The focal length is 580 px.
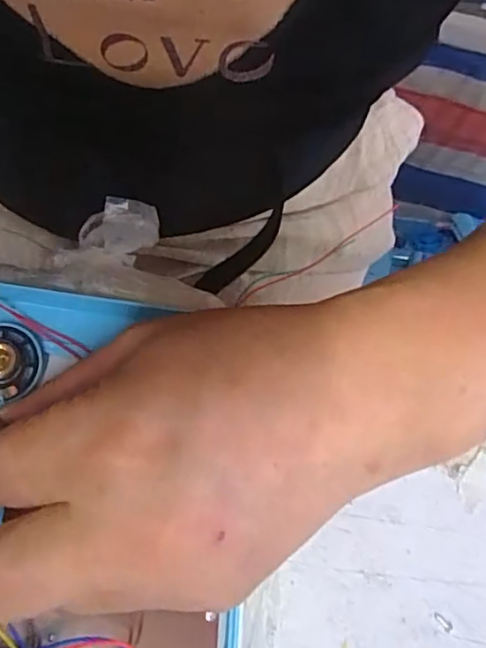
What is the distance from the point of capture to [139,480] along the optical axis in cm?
13.3

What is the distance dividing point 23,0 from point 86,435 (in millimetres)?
148

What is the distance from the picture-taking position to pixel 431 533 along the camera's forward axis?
25.8 centimetres

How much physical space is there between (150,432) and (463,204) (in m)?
0.939

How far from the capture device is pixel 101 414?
5.44 inches

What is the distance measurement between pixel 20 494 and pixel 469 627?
0.606 feet

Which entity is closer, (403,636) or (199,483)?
(199,483)

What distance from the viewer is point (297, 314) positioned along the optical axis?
17.1cm

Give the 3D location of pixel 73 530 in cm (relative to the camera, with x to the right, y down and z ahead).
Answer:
(-4.2, 4.9, 13.6)

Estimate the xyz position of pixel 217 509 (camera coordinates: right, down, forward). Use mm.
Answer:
(-8, 44, 143)

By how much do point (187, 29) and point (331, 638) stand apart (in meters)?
0.228

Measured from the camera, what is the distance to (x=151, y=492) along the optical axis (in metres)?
0.134

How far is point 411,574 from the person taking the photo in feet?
0.822

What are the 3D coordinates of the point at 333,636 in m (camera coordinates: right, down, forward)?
(0.029, 0.115, 0.236)

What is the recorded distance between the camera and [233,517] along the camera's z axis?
146 millimetres

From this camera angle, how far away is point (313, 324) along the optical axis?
0.554 ft

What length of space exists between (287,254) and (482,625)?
0.673 feet

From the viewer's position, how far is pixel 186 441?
139mm

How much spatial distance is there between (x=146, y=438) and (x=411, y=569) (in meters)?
0.158
